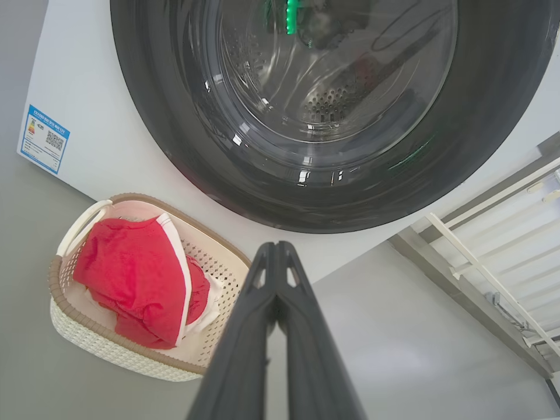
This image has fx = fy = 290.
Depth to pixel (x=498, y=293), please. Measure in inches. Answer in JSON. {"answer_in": 69.4}
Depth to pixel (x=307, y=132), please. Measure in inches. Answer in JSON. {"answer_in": 16.9}
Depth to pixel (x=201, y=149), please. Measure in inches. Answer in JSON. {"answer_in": 15.6}
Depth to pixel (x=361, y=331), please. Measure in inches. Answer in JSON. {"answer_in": 35.6}
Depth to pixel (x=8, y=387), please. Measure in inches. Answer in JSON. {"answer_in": 12.9}
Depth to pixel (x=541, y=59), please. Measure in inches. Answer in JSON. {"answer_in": 11.1}
